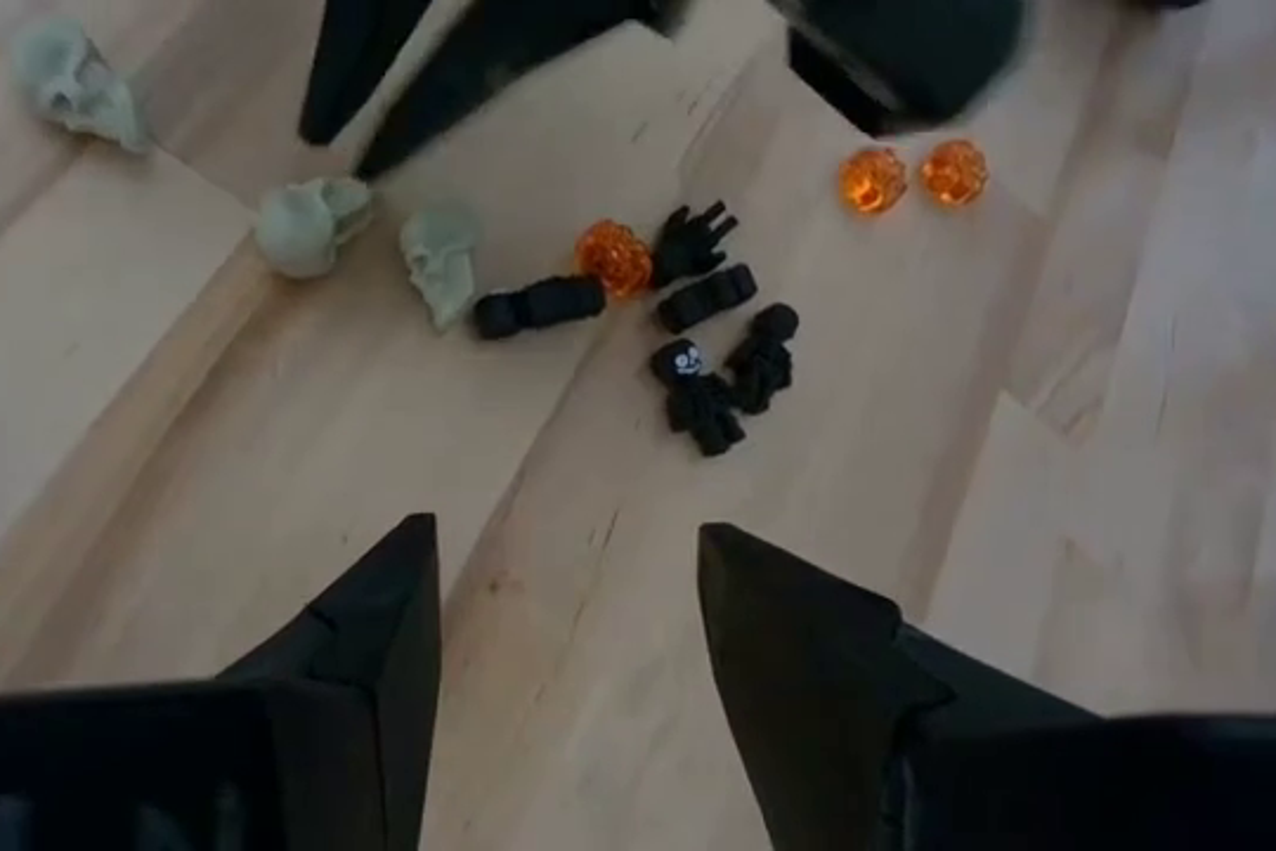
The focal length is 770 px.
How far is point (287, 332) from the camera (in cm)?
19.6
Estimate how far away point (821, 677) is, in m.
0.07
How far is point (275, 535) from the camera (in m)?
0.19
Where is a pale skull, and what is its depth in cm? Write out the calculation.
Pixel: (76, 93)
Edge pixels: (48, 119), (111, 70)
Apparent size = √((111 − 48)² + (119 − 70)²) = 80 px
True size ≈ 1.9 cm
Distance = focal length × true size ÷ apparent size = 770 × 1.9 ÷ 80 = 18.3 cm
